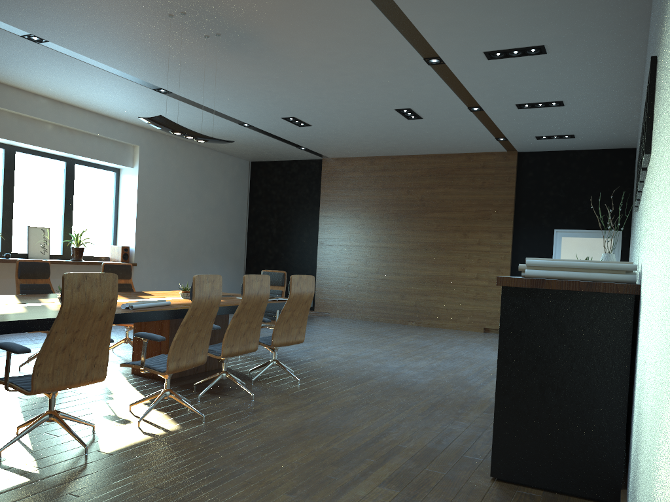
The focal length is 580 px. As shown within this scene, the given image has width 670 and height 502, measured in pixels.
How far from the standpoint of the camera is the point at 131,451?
12.0 ft

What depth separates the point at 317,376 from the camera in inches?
251

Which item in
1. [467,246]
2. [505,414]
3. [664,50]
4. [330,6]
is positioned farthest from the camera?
[467,246]

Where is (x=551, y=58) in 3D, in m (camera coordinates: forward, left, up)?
(6.57, -2.46, 2.49)

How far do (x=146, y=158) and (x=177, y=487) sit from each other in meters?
9.54

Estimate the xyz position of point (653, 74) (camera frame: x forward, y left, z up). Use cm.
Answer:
(286, -157, 101)

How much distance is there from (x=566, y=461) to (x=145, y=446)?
260cm

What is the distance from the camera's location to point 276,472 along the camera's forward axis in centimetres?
343

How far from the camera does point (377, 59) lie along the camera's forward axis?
689cm

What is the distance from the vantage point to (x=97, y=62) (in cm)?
758

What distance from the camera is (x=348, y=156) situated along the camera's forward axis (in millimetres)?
13226

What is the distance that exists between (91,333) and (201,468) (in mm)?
1103

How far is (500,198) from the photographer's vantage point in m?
11.8

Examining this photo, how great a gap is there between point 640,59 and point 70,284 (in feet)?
20.8

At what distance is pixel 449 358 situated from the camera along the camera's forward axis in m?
8.22

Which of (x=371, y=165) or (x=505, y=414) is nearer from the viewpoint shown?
(x=505, y=414)

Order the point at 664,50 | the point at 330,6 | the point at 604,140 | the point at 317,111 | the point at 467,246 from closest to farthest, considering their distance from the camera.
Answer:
the point at 664,50 < the point at 330,6 < the point at 317,111 < the point at 604,140 < the point at 467,246

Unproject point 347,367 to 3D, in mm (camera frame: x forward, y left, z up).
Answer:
(7095, -148, -1094)

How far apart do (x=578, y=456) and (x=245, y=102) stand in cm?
749

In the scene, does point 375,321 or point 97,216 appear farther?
point 375,321

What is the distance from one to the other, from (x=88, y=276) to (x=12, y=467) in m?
1.16

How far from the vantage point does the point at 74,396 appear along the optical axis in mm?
4964

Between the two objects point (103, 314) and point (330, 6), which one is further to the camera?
point (330, 6)
